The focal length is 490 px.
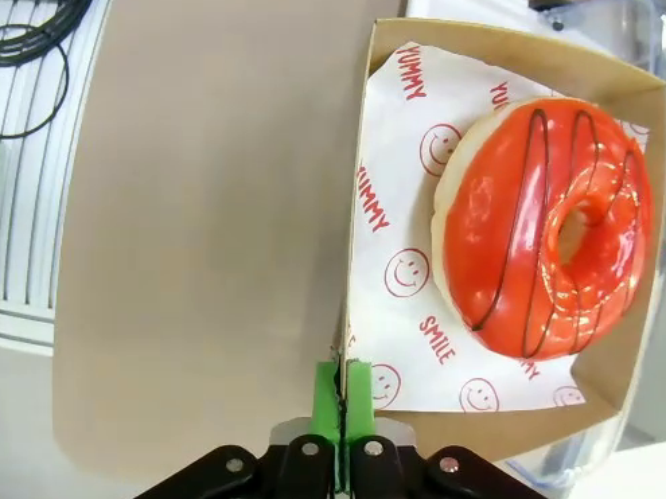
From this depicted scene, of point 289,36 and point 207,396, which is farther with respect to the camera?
point 207,396

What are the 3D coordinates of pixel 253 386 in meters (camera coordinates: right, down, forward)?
(-0.074, 0.127, 0.436)

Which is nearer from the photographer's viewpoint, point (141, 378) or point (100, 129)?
point (100, 129)

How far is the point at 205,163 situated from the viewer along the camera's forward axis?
393 mm

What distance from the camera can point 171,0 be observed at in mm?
360

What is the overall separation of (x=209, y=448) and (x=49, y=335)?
0.245m

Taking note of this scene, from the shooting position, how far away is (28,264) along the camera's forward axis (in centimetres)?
48.5

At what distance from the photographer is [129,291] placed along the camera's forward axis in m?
0.390

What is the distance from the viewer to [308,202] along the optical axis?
425mm

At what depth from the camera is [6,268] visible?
47.6 centimetres

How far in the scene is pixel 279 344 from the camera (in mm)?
437

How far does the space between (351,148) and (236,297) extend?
0.167m

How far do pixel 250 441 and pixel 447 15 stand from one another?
1.484 feet

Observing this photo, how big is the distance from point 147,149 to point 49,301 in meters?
0.259

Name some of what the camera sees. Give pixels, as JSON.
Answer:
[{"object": "donut", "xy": [548, 250]}]

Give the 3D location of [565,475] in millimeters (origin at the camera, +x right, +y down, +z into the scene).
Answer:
(188, 181, 331)

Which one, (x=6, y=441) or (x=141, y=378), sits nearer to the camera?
(x=141, y=378)

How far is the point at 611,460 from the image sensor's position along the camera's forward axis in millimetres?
670
